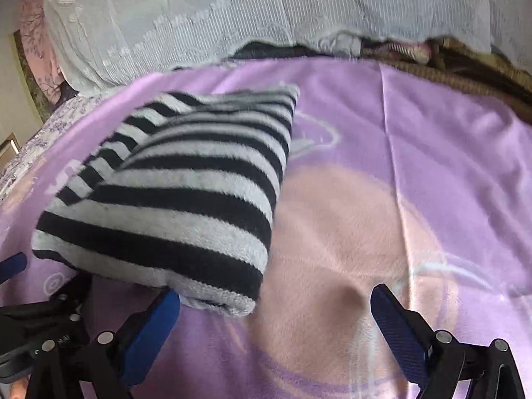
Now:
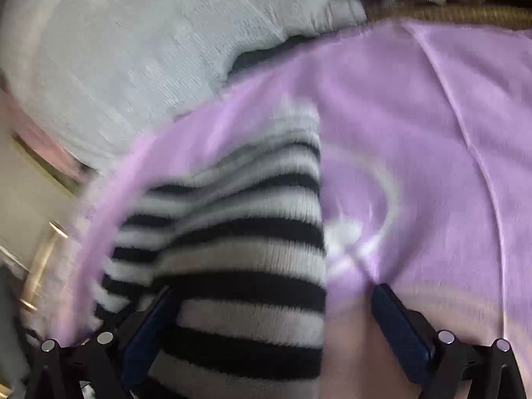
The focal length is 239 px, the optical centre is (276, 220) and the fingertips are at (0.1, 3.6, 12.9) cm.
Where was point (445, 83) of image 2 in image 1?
[386, 101]
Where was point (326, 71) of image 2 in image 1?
[317, 74]
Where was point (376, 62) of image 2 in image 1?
[350, 79]
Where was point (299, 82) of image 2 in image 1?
[295, 76]
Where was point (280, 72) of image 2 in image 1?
[283, 65]
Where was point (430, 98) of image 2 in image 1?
[373, 105]
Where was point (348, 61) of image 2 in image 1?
[333, 73]
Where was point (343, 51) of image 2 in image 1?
[333, 66]
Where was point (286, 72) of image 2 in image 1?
[288, 67]
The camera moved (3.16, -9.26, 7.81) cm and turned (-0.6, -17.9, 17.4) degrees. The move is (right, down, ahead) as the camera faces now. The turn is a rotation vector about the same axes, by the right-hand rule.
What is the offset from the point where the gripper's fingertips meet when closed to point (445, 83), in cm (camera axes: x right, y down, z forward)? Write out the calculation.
Match in image 1: (386, 101)
Lens distortion: too large to triangulate
Estimated depth ≈ 11.7 cm
Right of the camera ≈ 12.0 cm
Down from the camera ≈ -9.8 cm
From the fingertips = (right, down, depth) - fingertips = (12.0, -9.8, 11.7) - (0.1, 3.6, 12.9) = (11.9, -13.4, -1.2) cm
Would the fingertips close on that exact spot? no
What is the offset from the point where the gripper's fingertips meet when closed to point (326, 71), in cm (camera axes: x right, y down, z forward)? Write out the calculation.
Match in image 1: (317, 74)
Lens distortion: too large to triangulate
Estimated depth ≈ 19.0 cm
Right of the camera ≈ 4.7 cm
Down from the camera ≈ -14.1 cm
From the fingertips = (right, down, depth) - fingertips = (4.7, -14.1, 19.0) - (0.1, 3.6, 12.9) = (4.6, -17.7, 6.1) cm
Would the fingertips close on that exact spot? no
